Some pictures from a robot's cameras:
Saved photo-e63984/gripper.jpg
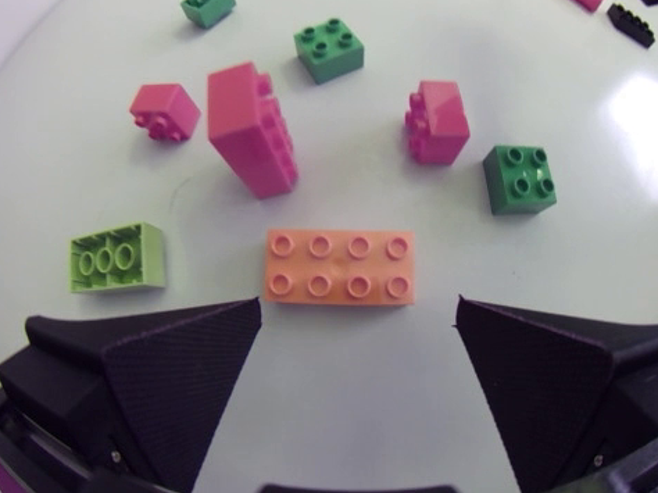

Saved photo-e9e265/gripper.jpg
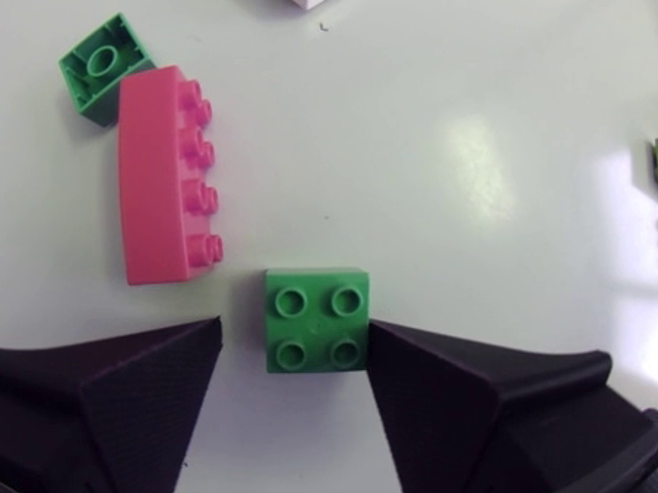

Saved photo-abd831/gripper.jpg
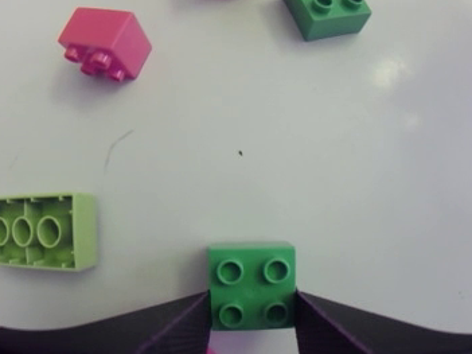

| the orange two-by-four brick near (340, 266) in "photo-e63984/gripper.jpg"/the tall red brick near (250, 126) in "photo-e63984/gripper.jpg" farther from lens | the orange two-by-four brick |
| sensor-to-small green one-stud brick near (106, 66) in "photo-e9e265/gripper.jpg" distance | 10.2 cm |
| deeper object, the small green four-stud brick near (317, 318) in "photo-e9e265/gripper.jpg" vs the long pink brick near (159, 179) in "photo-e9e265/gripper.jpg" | the small green four-stud brick |
